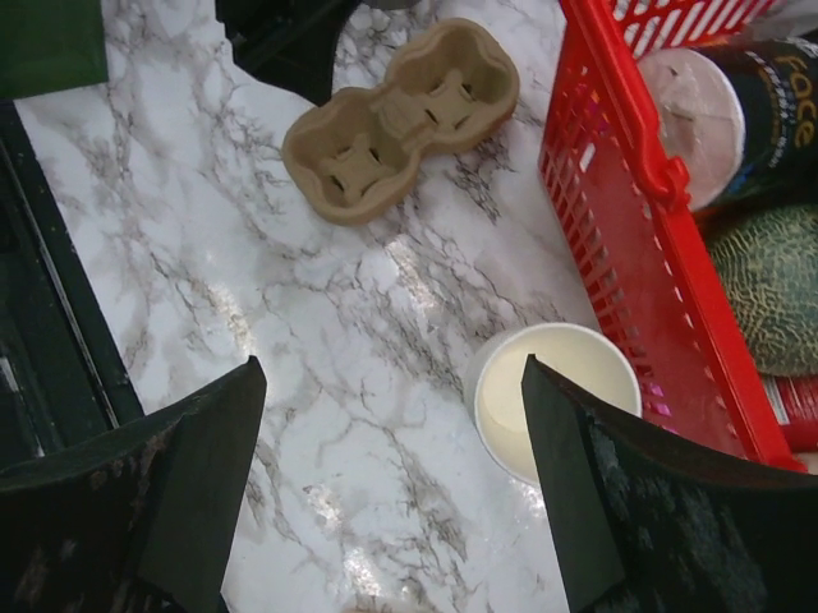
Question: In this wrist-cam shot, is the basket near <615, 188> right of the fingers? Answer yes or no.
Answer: Yes.

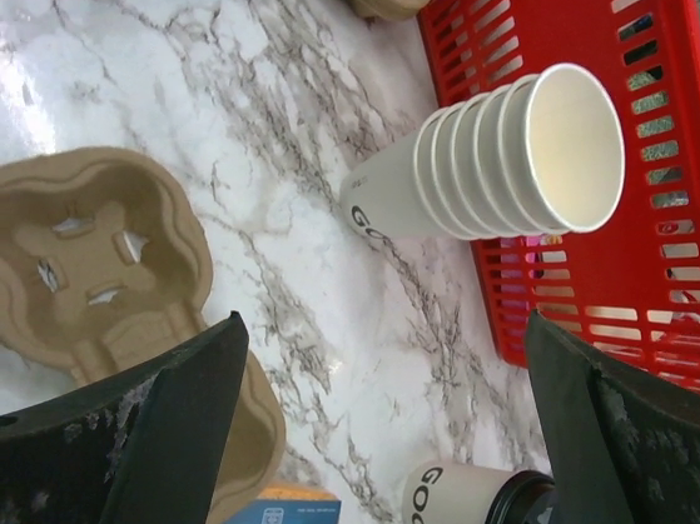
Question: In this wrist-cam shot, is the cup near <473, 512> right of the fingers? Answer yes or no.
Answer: Yes.

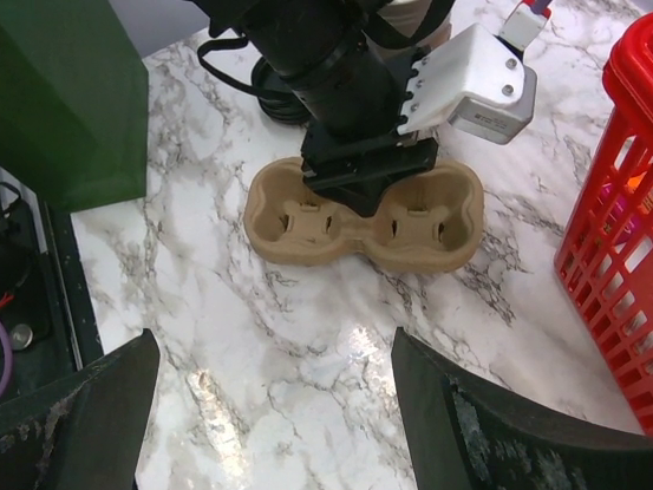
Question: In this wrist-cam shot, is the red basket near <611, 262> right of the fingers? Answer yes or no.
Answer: Yes.

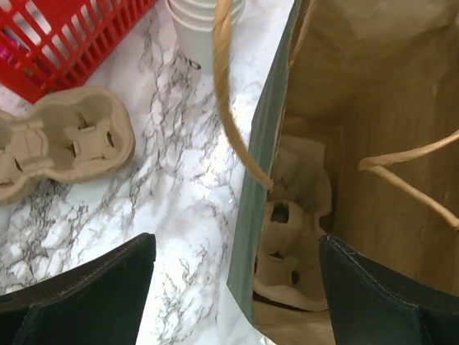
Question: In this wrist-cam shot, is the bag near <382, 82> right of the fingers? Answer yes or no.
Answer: Yes.

